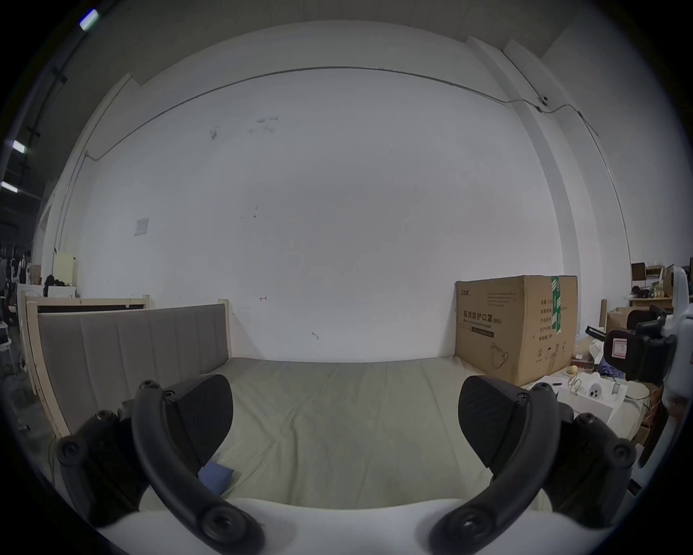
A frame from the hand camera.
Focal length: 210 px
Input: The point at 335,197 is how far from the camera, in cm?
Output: 127.5
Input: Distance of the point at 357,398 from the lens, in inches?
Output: 28.8
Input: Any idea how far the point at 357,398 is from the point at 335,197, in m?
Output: 1.153
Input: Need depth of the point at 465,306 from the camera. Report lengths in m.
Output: 1.124
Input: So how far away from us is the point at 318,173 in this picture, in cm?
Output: 128.4
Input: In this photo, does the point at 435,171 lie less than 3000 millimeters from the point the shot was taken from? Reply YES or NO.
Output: YES
